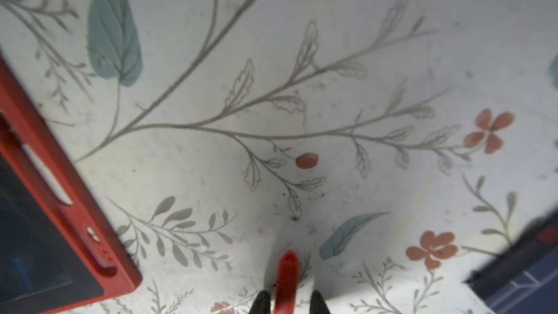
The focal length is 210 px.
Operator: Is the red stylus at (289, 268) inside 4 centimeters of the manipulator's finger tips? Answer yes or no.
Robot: yes
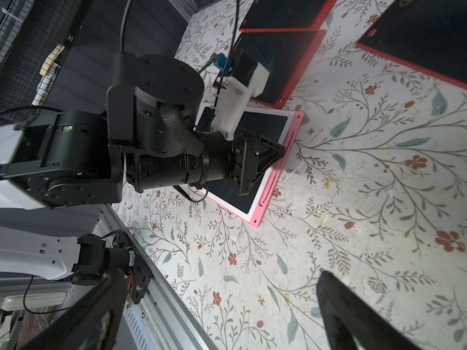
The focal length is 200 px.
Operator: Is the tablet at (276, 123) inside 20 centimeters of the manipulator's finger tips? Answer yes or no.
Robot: no
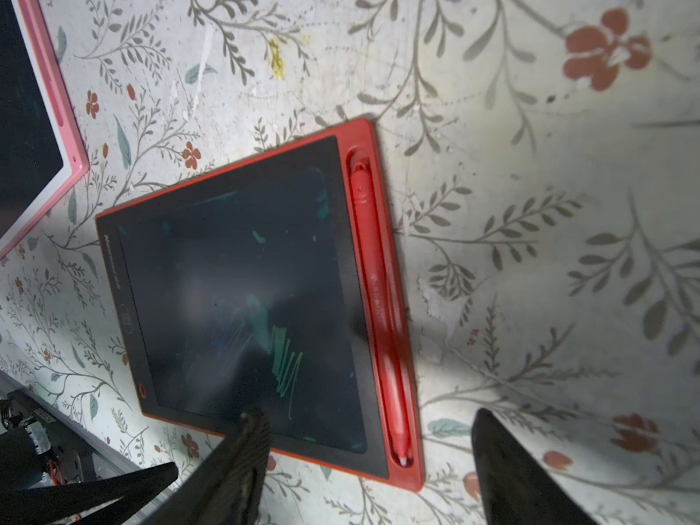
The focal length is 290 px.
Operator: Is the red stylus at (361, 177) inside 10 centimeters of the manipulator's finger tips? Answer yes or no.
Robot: yes
